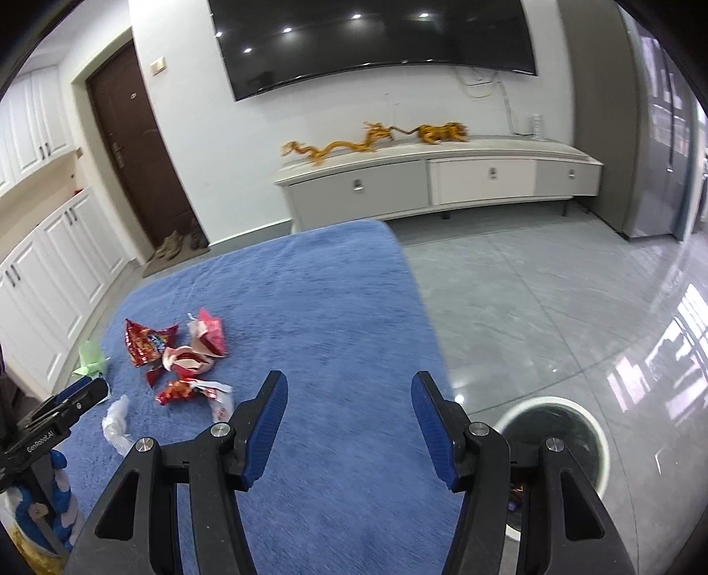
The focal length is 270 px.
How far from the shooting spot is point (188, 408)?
24.4 cm

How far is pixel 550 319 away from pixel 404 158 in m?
0.844

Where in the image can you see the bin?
(593, 425)

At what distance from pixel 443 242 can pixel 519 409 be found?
947 mm

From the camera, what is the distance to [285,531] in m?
0.148

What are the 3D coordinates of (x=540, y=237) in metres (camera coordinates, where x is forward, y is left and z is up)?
(1.077, -0.948, 0.351)

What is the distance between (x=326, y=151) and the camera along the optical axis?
1077 millimetres

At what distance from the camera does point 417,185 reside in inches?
42.46

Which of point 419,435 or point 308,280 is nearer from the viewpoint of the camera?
point 419,435

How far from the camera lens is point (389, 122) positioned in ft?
3.640

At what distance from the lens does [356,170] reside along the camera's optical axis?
1.008 meters

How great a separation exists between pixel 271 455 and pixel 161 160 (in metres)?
2.314

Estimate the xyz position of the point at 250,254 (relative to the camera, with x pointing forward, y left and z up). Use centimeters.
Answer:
(43.2, 16.8, 9.0)

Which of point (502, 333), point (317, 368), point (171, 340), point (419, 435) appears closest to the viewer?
point (419, 435)

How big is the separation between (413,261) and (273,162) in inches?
34.08

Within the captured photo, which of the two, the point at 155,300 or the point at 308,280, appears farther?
the point at 155,300

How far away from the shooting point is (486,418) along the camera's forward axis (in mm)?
605

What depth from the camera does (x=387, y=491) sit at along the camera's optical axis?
0.534 ft
